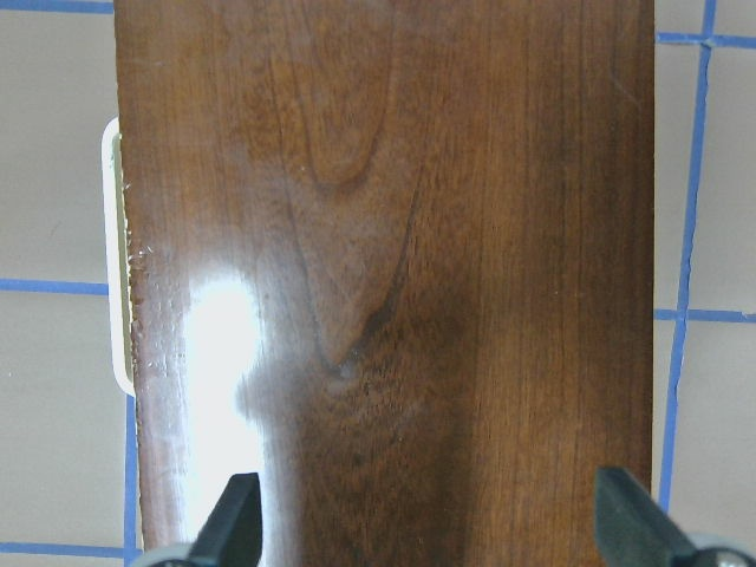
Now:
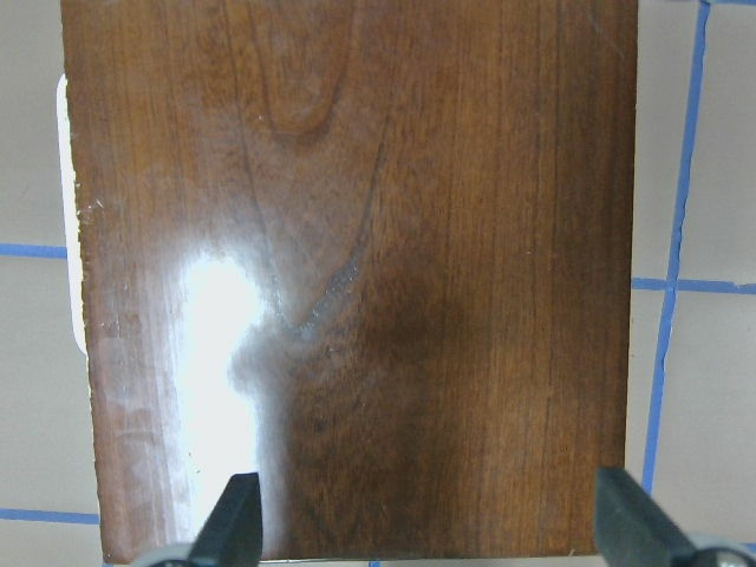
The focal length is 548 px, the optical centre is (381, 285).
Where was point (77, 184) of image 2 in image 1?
[129, 232]
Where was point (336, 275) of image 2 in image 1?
[373, 315]
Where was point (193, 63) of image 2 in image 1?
[240, 118]
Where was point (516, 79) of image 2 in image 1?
[542, 131]
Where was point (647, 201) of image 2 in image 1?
[656, 234]
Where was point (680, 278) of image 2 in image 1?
[690, 308]
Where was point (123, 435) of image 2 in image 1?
[167, 471]
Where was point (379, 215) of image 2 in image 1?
[415, 258]
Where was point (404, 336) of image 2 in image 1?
[439, 372]
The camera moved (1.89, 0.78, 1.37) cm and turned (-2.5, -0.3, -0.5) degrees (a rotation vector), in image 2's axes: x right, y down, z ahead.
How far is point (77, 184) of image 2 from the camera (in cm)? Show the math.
Same point in image 1: (129, 232)
Lens distortion: small
Without the rotation = (129, 232) rotated by (2.5, 0.3, 0.5) degrees = (132, 206)
Shift in x = 132 − 77 = 55 px
Pixels from centre = 132 − 381 = -249 px
Depth = (focal length × move right − pixels from centre × move ahead) ÷ shift = (548 × 1.89 − (-249) × 1.37) ÷ 55 = (1035.72 − (-341.13)) ÷ 55 = 1376.85 ÷ 55 = 25.0 cm
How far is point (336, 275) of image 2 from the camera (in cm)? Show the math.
Same point in image 1: (373, 315)
Lens distortion: small
Without the rotation = (373, 315) rotated by (2.5, 0.3, 0.5) degrees = (376, 291)
Shift in x = 376 − 336 = 40 px
Pixels from centre = 376 − 381 = -5 px
Depth = (focal length × move right − pixels from centre × move ahead) ÷ shift = (548 × 1.89 − (-5) × 1.37) ÷ 40 = (1035.72 − (-6.85)) ÷ 40 = 1042.57 ÷ 40 = 26.1 cm
